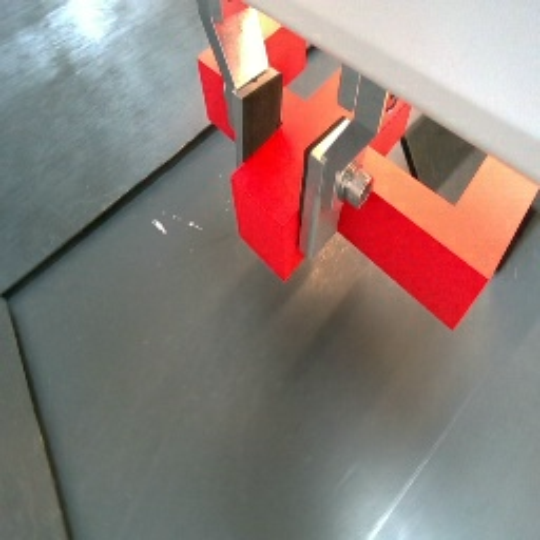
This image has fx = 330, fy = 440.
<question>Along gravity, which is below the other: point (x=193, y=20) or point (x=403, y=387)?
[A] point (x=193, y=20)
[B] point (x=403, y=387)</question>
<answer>B</answer>
